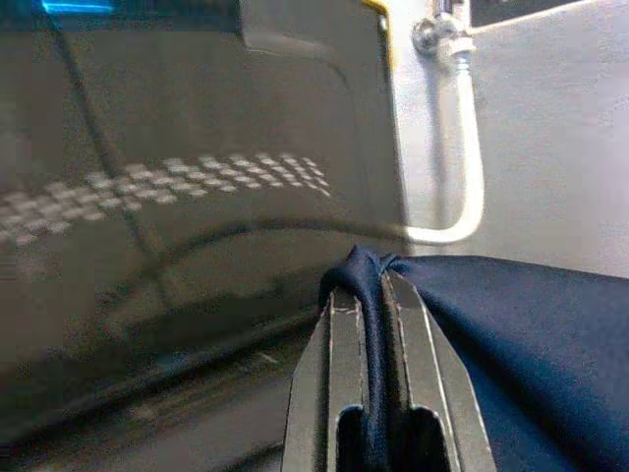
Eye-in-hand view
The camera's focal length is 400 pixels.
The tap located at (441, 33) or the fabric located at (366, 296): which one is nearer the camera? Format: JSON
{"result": "fabric"}
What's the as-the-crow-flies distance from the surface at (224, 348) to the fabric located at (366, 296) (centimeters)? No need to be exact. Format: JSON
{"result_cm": 25}
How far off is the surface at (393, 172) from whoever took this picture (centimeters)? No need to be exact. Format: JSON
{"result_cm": 37}
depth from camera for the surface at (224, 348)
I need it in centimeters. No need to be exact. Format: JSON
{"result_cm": 31}
